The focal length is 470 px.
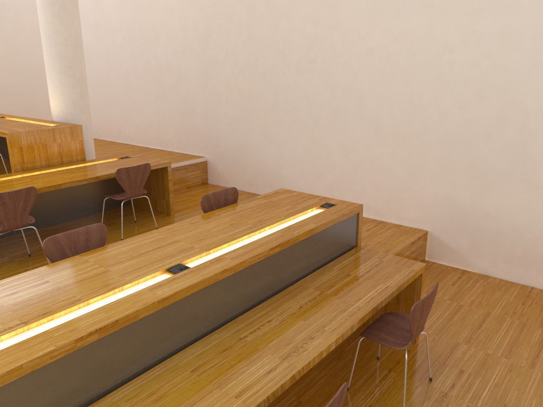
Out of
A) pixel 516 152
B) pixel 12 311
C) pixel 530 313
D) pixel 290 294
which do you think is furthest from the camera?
pixel 516 152

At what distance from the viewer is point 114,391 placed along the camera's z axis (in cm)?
196

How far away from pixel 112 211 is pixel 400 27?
3595 millimetres

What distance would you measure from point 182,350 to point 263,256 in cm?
68

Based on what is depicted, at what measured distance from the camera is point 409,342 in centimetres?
269

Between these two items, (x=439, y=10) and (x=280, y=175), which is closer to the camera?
(x=439, y=10)

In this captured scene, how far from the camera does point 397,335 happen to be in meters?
2.78

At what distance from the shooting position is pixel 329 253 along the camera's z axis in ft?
10.6

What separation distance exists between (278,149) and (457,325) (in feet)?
9.64

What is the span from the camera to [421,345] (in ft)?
10.9

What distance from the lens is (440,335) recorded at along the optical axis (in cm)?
345

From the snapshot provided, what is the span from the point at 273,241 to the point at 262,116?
3.22 m

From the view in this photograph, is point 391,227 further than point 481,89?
Yes

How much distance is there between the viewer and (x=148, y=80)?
272 inches

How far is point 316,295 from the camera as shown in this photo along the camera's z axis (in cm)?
277

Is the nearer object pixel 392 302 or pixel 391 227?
pixel 392 302

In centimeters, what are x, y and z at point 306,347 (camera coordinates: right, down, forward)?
(17, 69, 226)

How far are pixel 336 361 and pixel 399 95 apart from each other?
2.66 meters

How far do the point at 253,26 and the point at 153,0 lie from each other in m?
1.86

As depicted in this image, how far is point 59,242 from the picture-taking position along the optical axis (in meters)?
2.62

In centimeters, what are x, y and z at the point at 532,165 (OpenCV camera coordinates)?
(221, -33, 398)

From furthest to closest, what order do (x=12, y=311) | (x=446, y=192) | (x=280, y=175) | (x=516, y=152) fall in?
(x=280, y=175) → (x=446, y=192) → (x=516, y=152) → (x=12, y=311)

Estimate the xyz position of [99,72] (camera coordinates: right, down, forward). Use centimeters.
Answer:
(-280, -214, 765)
